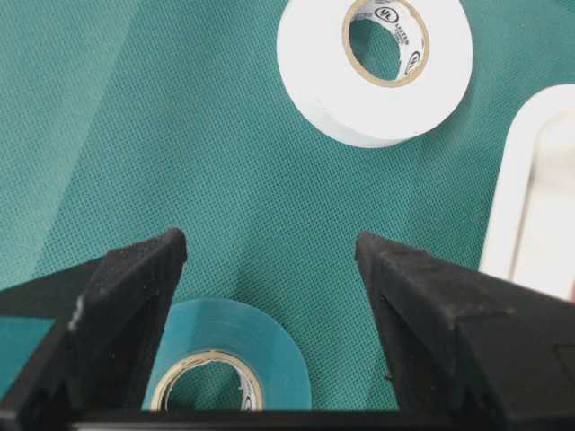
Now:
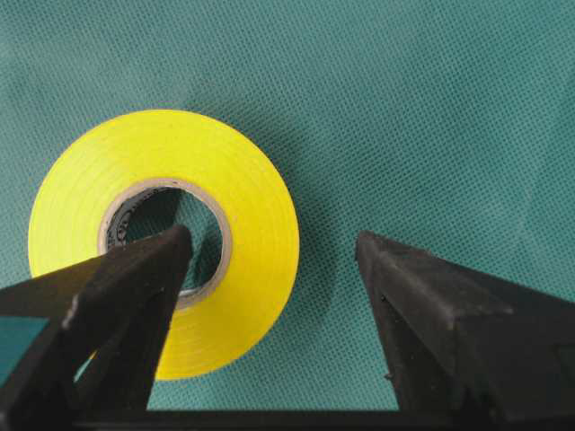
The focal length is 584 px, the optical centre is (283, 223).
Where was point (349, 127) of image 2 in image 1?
out of view
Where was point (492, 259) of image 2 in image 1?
out of view
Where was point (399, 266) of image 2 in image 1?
on the gripper
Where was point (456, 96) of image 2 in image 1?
out of view
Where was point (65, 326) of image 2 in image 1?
on the gripper
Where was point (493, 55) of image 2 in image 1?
out of view
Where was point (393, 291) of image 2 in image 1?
on the gripper
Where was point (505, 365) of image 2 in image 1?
on the gripper
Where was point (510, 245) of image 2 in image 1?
out of view
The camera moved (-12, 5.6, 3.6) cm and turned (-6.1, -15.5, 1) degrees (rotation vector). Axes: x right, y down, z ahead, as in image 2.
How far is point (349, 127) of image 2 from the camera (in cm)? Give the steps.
In image 1: out of view, so can't triangulate
Estimated depth ≈ 17.9 cm
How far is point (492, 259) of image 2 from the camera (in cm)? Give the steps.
In image 1: out of view, so can't triangulate
Estimated depth ≈ 18.0 cm
